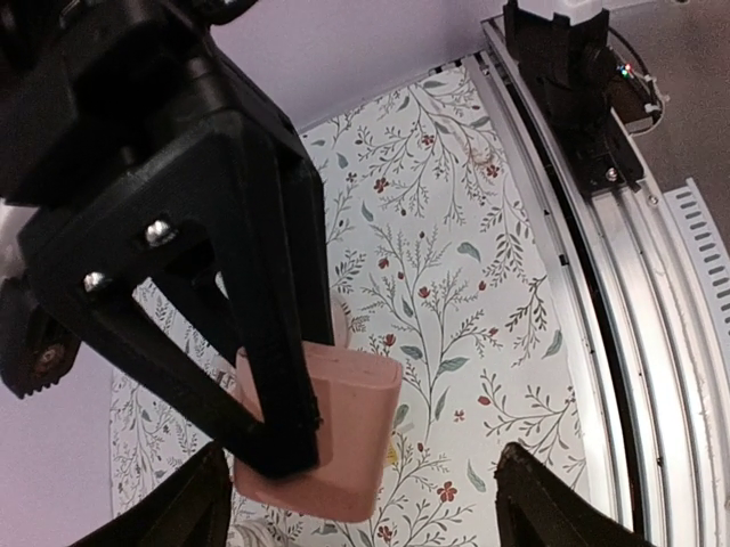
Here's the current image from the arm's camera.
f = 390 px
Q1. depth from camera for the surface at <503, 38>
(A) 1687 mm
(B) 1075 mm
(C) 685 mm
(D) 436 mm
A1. (D)

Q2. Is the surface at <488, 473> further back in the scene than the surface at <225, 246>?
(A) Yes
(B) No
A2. (A)

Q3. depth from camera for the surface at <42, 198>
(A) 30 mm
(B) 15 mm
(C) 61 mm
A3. (C)

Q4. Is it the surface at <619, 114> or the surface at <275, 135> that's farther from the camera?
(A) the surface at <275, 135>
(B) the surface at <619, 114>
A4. (B)

